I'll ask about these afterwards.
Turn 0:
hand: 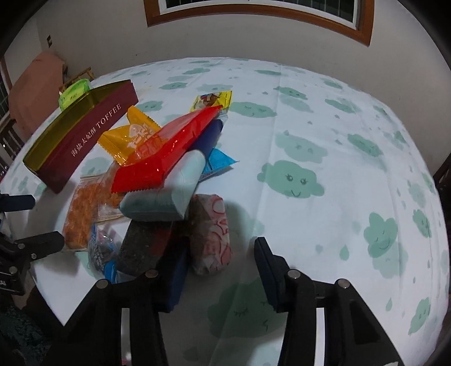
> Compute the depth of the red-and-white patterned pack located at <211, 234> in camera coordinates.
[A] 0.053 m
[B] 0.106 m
B
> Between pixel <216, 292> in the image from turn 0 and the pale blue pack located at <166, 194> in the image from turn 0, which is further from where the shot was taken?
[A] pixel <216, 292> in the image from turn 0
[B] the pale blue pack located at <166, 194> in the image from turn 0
A
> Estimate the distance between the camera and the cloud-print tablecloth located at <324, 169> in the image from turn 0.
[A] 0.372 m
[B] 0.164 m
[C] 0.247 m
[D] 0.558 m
B
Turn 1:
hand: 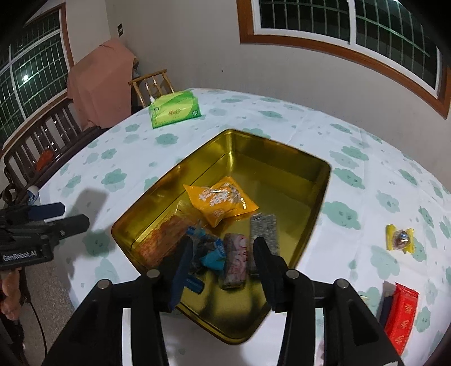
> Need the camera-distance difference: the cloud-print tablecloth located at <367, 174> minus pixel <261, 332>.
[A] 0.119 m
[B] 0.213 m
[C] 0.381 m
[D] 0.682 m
A
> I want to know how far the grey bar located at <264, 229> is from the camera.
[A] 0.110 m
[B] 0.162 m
B
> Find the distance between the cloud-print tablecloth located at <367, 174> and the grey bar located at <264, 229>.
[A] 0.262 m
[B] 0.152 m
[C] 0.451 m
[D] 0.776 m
A
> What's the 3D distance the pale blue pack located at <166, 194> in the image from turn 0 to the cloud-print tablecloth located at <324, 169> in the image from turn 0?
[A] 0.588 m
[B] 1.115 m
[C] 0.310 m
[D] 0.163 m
D
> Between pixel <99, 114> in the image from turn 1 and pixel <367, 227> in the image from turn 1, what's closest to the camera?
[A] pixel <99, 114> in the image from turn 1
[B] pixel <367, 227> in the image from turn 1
B
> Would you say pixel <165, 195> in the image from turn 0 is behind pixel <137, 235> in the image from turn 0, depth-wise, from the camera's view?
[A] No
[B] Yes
A
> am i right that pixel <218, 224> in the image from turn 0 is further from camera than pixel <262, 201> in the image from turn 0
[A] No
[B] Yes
A
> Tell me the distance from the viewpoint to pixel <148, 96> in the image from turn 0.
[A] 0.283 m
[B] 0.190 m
A
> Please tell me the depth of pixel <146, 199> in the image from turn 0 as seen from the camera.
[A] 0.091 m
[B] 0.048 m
A
